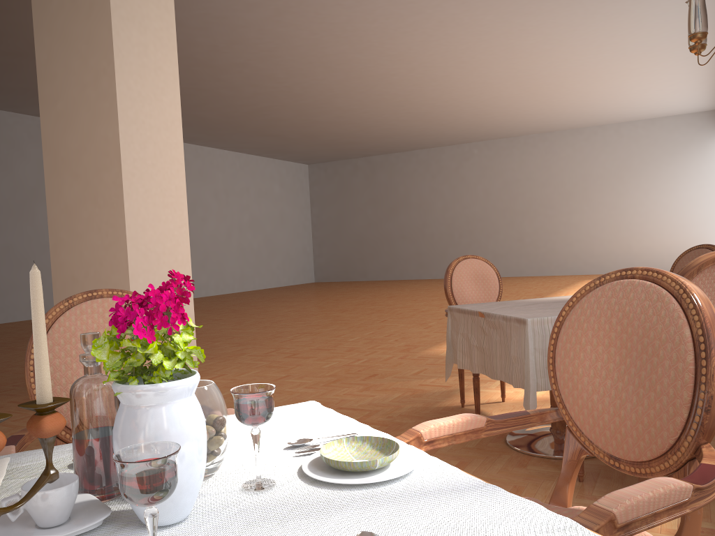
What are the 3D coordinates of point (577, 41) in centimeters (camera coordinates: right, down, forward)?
(335, -357, 944)

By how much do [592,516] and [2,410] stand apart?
460cm

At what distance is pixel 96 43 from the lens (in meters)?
4.63

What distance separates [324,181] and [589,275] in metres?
8.98

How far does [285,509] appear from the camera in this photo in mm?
773

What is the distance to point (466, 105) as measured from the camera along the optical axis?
1332 cm

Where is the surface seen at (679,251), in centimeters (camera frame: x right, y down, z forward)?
(826, -61, 1587)

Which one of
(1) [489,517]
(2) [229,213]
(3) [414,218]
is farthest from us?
(3) [414,218]

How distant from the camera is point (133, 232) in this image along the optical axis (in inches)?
184

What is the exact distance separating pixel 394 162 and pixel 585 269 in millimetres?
6615

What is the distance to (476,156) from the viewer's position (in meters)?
18.2

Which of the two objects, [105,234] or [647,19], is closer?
[105,234]

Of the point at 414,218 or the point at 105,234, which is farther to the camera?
the point at 414,218

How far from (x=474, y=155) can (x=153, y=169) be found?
1458 centimetres

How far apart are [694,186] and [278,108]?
10.6m

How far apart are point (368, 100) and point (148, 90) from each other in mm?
8073

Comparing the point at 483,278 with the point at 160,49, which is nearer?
the point at 483,278

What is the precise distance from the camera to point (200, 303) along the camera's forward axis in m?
13.9

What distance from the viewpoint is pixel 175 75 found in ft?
16.7

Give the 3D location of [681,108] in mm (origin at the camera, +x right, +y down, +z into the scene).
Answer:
(7827, -4032, 14943)

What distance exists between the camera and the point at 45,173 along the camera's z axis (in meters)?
5.00

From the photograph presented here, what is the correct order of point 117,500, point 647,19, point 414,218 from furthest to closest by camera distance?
point 414,218 > point 647,19 > point 117,500

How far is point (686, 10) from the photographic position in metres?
8.39
